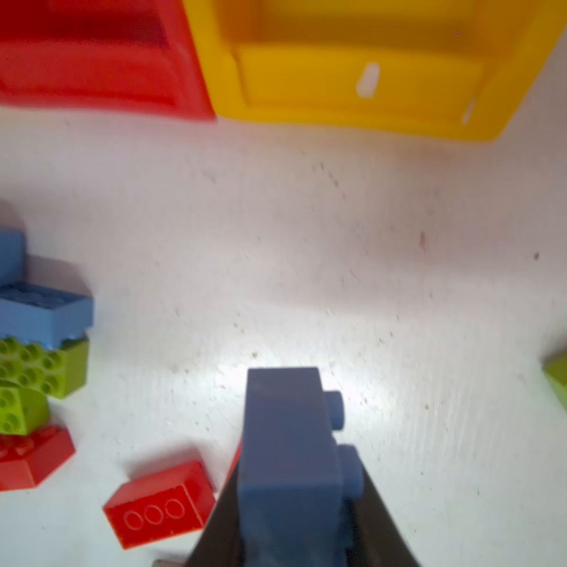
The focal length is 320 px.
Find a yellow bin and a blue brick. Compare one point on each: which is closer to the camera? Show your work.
Yellow bin: pixel (347, 84), depth ≈ 12.3 cm
Blue brick: pixel (289, 457), depth ≈ 6.3 cm
Depths: 6.3 < 12.3
Closer to the camera: blue brick
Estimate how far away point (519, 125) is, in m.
0.151
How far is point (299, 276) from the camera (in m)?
0.181
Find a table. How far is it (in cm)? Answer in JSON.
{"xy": [445, 246], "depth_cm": 16.6}
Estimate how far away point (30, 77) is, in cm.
14.6
